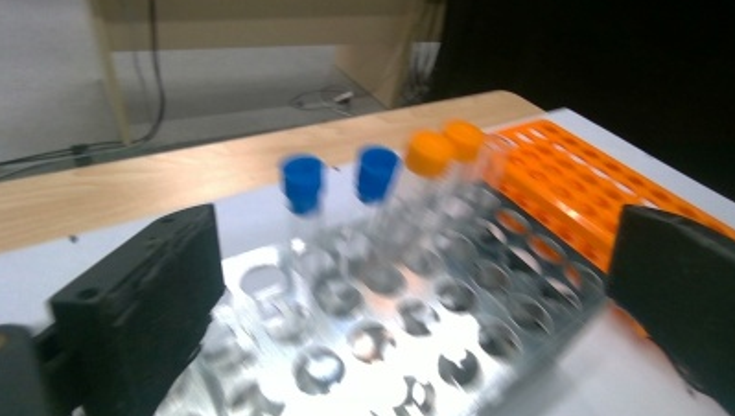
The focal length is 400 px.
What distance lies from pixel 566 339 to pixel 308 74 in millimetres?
2171

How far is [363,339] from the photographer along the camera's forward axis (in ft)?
0.50

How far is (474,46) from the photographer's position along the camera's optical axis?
4.498 ft

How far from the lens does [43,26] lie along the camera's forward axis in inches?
81.27

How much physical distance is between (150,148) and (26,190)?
49.82 inches

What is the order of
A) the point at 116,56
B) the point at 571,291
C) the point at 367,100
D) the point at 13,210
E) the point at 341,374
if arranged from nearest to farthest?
the point at 341,374, the point at 571,291, the point at 13,210, the point at 116,56, the point at 367,100

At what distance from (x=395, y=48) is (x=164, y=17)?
0.94 metres

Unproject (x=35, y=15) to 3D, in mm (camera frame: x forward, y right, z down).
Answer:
(2157, -1774, -1030)

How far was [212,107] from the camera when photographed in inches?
68.15

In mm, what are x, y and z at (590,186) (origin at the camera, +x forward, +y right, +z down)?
(321, 181, -17)

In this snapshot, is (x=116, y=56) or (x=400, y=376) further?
(x=116, y=56)

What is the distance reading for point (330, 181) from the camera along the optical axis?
347 mm

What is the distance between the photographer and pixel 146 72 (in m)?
1.38

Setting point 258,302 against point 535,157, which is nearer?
point 258,302

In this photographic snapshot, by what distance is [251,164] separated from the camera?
378 mm

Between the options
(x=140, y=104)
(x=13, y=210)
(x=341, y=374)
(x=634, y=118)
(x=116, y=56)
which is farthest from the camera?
(x=140, y=104)

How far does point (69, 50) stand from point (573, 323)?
8.000 feet

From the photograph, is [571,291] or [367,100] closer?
[571,291]

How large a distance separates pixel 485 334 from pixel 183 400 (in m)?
0.12

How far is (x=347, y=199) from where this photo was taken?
331 mm

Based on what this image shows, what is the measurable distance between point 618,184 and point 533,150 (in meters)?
0.07

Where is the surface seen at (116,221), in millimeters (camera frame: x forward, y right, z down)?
(296, -185, 10)

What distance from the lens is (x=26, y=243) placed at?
0.27 metres
